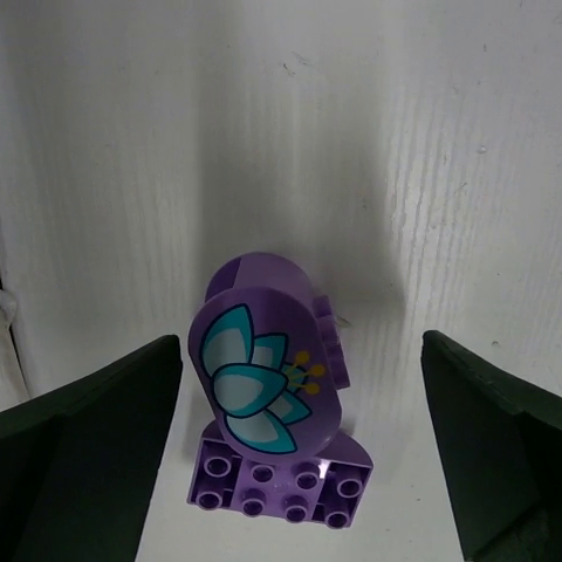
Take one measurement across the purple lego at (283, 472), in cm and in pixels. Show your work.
Actual size ≈ 6.1 cm
Edge pixels: (196, 460), (365, 484)
Size in pixels = √((365 - 196)² + (484 - 460)²) = 171 px
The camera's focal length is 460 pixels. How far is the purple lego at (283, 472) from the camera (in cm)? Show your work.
Depth = focal length · actual size / size in pixels = 460 · 6.1 / 171 = 16.4 cm
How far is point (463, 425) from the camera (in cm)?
10.8
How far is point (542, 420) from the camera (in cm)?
7.7
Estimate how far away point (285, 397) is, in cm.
14.0
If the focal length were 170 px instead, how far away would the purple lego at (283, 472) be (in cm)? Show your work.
Depth = focal length · actual size / size in pixels = 170 · 6.1 / 171 = 6.1 cm
